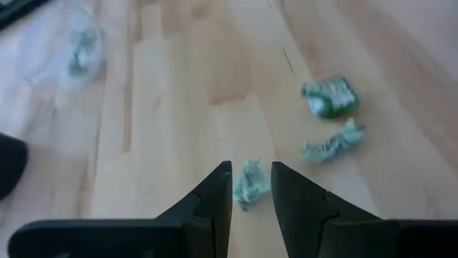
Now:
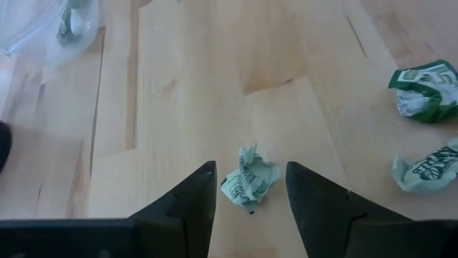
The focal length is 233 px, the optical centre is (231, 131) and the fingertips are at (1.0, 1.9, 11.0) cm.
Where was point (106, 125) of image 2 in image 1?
[107, 138]
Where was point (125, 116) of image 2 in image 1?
[123, 130]
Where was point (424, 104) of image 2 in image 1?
[322, 106]
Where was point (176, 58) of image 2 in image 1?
[161, 82]
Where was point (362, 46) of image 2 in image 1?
[291, 67]
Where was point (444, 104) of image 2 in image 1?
[335, 106]
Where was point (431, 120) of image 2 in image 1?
[329, 116]
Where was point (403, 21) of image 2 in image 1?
[318, 49]
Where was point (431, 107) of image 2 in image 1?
[326, 107]
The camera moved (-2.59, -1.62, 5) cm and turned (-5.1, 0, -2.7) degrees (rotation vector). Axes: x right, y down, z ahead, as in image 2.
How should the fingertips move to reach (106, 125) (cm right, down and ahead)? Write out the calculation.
Same point in image 1: (107, 138)
Lens distortion: small
With the camera's turn undone = (107, 138) rotated by (5.1, 0, 2.7) degrees = (107, 111)
Disparity in y = 111 - 125 = -14 px
Pixels from centre = 111 - 131 = -20 px
Depth = (focal length * move down - pixels from centre * move ahead) / disparity = (233 * (-1.62) - (-20) * 5) / (-14) = (-377.46 - (-100)) / (-14) = -277.46 / (-14) = 19.8 cm
Right of the camera = (x - centre x) * depth / focal length = (106 - 231) * 19.8 / 233 = -10.6 cm
Down from the camera = (y - centre y) * depth / focal length = (125 - 131) * 19.8 / 233 = -0.5 cm
From the fingertips = (right, down, depth) - fingertips = (-10.6, -0.5, 19.8) - (1.0, 1.9, 11.0) = (-11.6, -2.4, 8.8) cm
Would closing now pinch that exact spot? no
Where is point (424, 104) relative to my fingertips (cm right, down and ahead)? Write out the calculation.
Same point in image 1: (322, 106)
Lens distortion: small
With the camera's turn undone = (322, 106) rotated by (5.1, 0, 2.7) degrees = (325, 89)
Disparity in x = 325 - 424 = -99 px
Pixels from centre = 325 - 231 = 94 px
Depth = (focal length * move right - pixels from centre * move ahead) / disparity = (233 * (-2.59) - 94 * 5) / (-99) = (-603.47 - 470) / (-99) = -1073.47 / (-99) = 10.8 cm
Right of the camera ≈ 9.1 cm
Down from the camera ≈ -1.2 cm
From the fingertips = (right, down, depth) - fingertips = (9.1, -1.2, 10.8) - (1.0, 1.9, 11.0) = (8.1, -3.1, -0.2) cm
Would closing now pinch that exact spot? no
